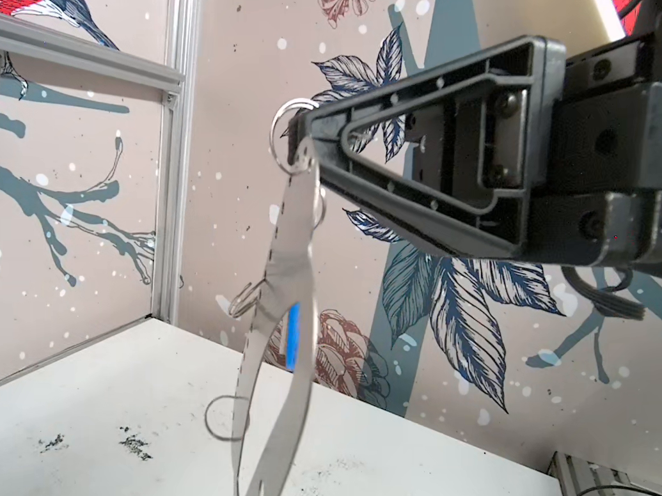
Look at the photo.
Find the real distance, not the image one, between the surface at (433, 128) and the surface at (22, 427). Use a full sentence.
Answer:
The surface at (433, 128) and the surface at (22, 427) are 54.8 cm apart.
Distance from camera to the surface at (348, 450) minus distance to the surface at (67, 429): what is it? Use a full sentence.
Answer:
Measured from the camera, the surface at (348, 450) sits behind the surface at (67, 429) by 8.9 cm.
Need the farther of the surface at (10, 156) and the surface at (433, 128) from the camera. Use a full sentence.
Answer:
Seen from the camera, of the surface at (10, 156) and the surface at (433, 128) the further one is the surface at (10, 156).
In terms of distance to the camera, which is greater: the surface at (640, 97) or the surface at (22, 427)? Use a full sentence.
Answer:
Looking at the surface at (640, 97) and the surface at (22, 427), the one further back is the surface at (22, 427).
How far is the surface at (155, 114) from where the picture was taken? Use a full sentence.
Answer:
From the viewpoint of this photo, the surface at (155, 114) is 75.4 cm away.
